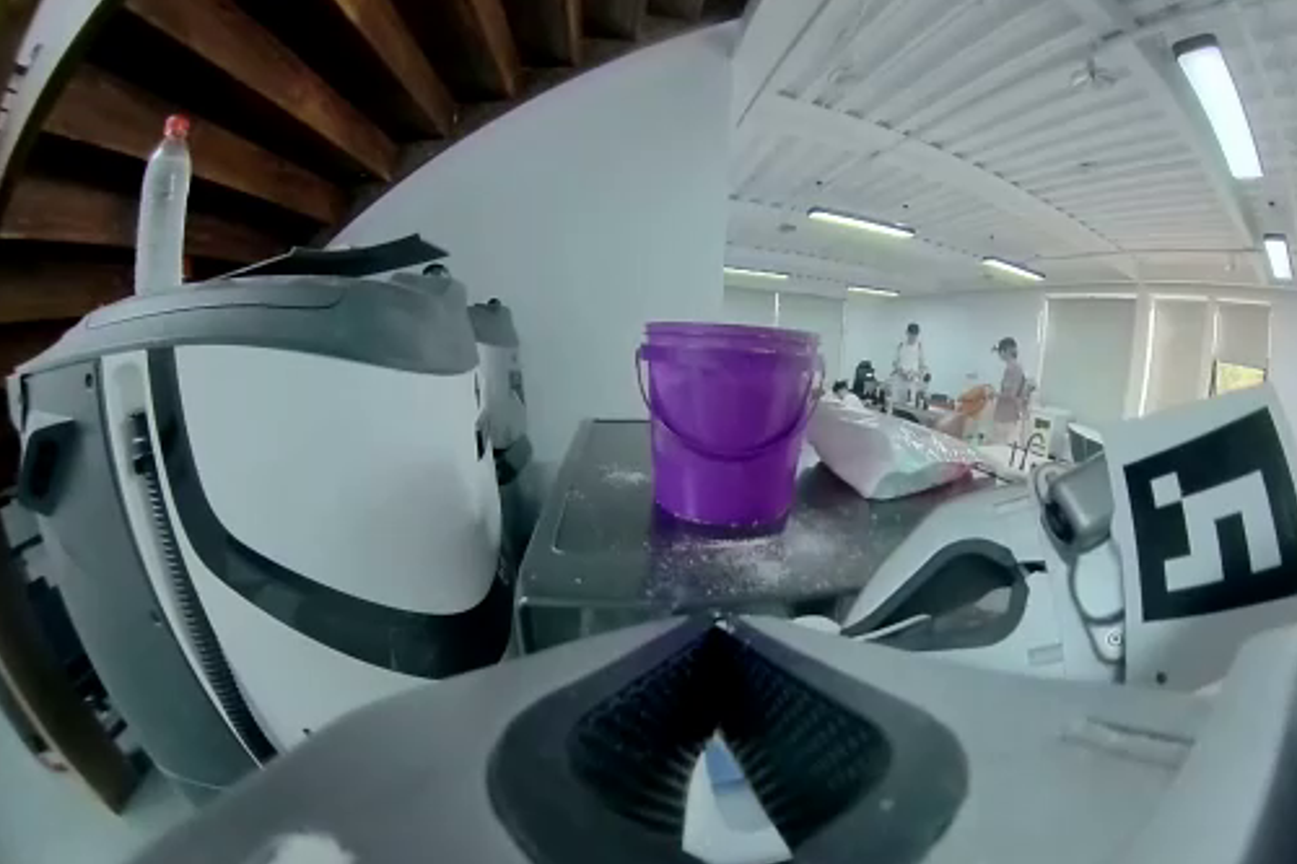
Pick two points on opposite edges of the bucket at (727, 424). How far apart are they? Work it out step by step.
Actual span ≈ 12.6 cm
Edges: (652, 423), (802, 434)
Span in pixels = sqrt((802 - 652)^2 + (434 - 423)^2) = 150 px
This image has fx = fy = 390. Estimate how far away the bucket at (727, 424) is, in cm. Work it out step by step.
Distance = focal length * actual span / span in pixels = 390 * 12.6 / 150 = 32.8 cm
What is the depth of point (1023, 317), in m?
3.984
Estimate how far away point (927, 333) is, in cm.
456.9
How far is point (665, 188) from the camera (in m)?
1.457
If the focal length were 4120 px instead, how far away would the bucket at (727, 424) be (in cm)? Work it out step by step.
Distance = focal length * actual span / span in pixels = 4120 * 12.6 / 150 = 346.1 cm
